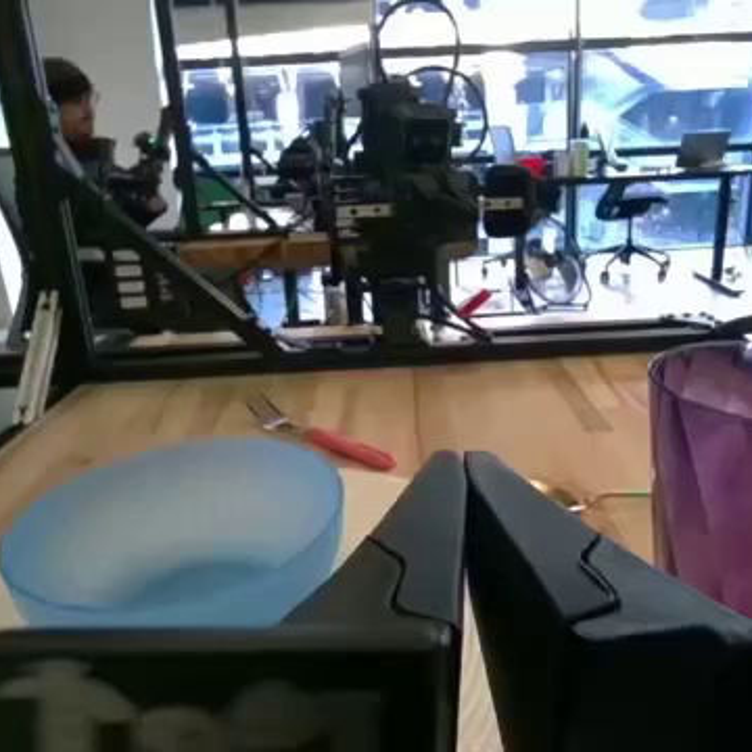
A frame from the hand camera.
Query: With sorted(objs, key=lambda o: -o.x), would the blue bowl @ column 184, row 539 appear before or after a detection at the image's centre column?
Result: after
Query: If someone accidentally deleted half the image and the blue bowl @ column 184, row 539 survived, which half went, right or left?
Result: right
